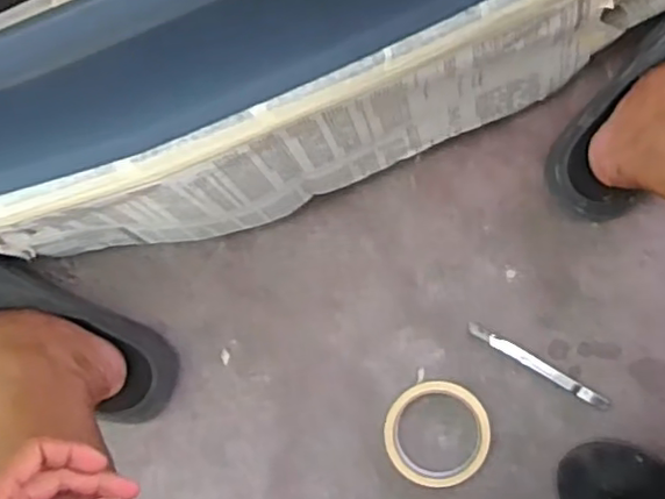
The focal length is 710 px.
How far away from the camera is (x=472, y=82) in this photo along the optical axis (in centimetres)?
59.1

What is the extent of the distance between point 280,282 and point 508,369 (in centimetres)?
23.3

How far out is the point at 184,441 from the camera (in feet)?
2.289

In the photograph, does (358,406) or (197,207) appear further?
(358,406)

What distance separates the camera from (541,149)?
671 millimetres

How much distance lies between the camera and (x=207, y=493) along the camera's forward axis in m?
0.691

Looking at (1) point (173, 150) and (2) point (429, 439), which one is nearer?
(1) point (173, 150)

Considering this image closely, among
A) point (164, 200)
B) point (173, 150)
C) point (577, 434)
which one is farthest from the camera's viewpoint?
point (577, 434)

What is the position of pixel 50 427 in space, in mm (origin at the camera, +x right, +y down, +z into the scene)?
(-212, 137, 568)

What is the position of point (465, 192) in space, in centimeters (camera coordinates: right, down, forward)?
(12.8, -5.4, 67.7)

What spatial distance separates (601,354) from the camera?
63.9 centimetres

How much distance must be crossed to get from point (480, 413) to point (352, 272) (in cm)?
17.9

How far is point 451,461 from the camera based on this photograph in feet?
2.128

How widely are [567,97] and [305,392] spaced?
0.378 meters

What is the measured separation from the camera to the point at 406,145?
637 mm

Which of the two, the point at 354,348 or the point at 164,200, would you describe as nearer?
the point at 164,200

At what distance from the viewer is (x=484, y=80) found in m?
0.593

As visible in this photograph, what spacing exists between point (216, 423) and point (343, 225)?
0.228 m

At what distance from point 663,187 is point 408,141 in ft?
0.718

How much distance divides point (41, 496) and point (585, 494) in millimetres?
433

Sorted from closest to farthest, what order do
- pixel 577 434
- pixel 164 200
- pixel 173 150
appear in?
1. pixel 173 150
2. pixel 164 200
3. pixel 577 434

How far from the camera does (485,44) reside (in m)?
0.523

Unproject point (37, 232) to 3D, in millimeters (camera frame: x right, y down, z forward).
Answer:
(-240, -12, 630)
